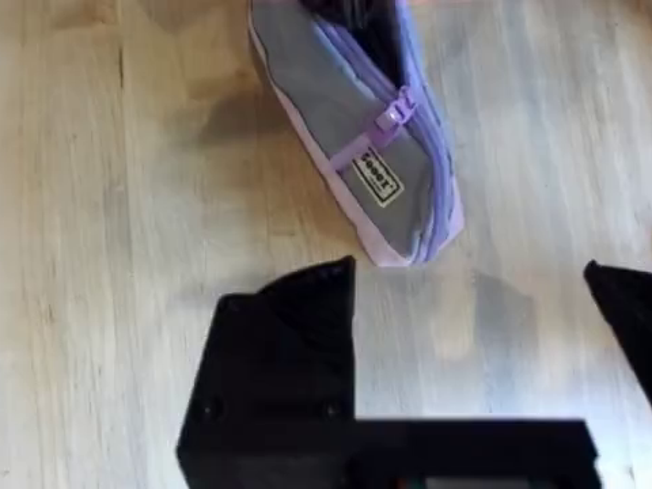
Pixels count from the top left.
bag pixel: [363, 150]
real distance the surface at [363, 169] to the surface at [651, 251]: 224 millimeters
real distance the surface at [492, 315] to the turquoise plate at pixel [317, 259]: turquoise plate not found
